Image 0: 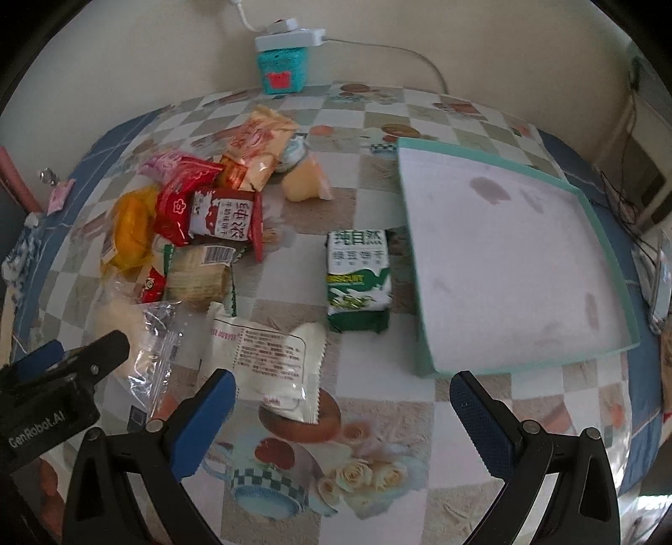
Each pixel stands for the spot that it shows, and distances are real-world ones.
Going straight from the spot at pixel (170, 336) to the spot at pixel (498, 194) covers 34.1 cm.
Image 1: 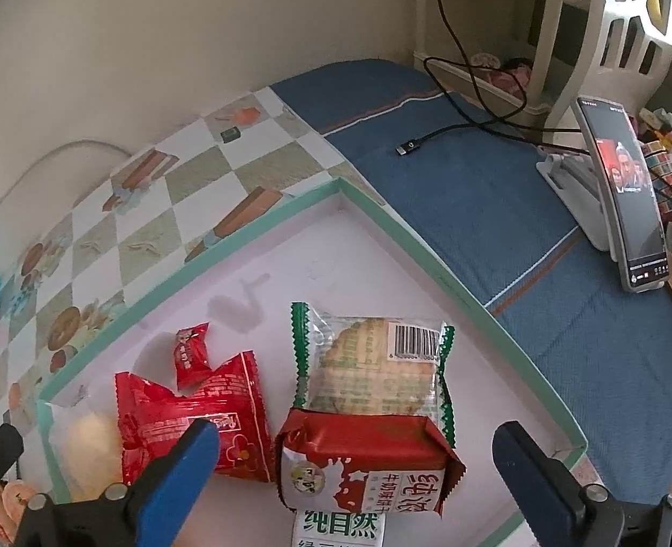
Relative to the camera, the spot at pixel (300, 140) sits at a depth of 30.2 cm.
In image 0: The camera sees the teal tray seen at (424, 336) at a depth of 14.2 cm.
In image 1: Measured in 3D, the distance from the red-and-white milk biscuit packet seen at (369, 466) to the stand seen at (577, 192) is 29.0 cm.
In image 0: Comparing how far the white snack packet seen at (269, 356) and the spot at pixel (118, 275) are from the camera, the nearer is the white snack packet seen at (269, 356).
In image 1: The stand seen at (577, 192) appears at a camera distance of 23.7 cm.
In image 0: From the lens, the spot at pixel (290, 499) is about 12.4 cm away.
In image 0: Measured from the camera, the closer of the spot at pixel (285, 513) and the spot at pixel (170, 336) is the spot at pixel (285, 513).
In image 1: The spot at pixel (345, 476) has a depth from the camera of 10.4 cm.
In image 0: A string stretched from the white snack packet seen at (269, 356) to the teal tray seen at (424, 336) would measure 9.2 cm.
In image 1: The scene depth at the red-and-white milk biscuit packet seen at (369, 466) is 10.3 cm.
